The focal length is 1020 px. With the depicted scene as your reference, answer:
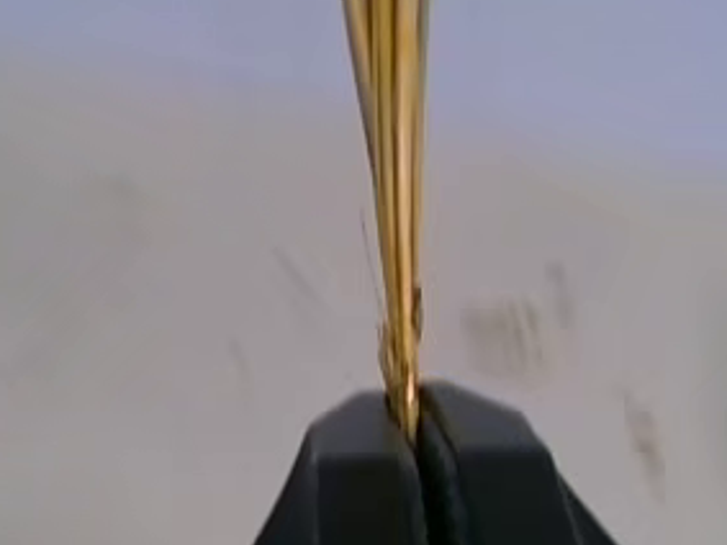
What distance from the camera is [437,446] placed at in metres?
0.08

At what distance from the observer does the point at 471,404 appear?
0.09 m

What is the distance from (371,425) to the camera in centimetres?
8.3

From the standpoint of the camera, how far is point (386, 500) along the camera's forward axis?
7.2 cm

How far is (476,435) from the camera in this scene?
0.257 ft

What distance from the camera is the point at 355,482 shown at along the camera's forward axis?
73mm

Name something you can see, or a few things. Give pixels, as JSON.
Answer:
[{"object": "stalks", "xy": [386, 37]}]
